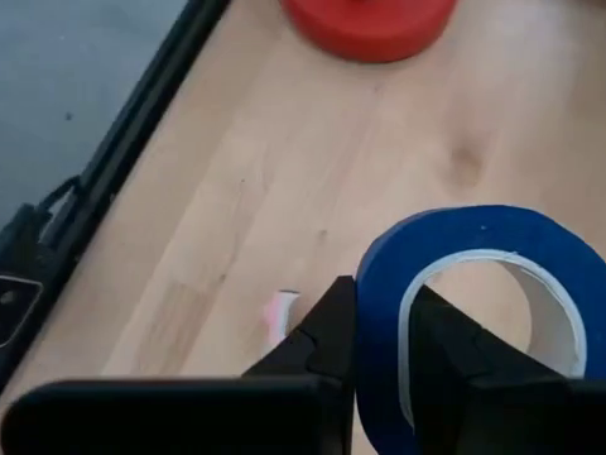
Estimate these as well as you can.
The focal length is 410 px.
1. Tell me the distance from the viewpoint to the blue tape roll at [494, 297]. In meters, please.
0.282 m
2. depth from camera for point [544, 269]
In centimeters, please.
9.2 cm
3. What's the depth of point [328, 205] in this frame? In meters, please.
0.299 m
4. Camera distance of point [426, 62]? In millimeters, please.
321 mm
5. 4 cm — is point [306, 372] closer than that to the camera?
no
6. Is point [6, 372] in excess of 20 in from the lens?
no
